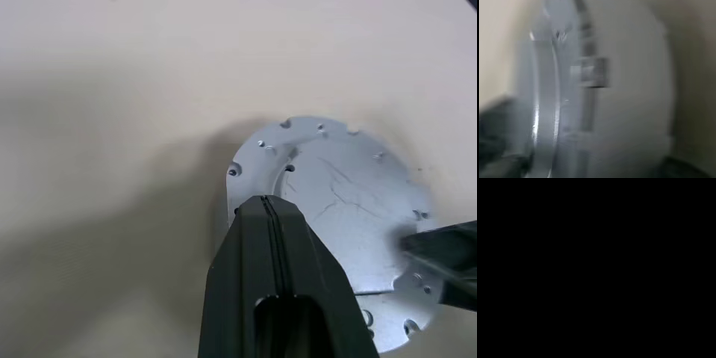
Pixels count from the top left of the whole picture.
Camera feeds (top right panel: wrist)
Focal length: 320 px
Question: Camera-to-surface at column 564, row 110 range? Answer in millimetres.
Answer: Approx. 90 mm.

Question: How far off is the motor housing seen at column 624, row 98 from whoever took this picture? Answer in millimetres.
Answer: Approx. 81 mm.

Question: Depth reading at the surface at column 701, row 29? Answer in millimetres.
Answer: Approx. 98 mm.

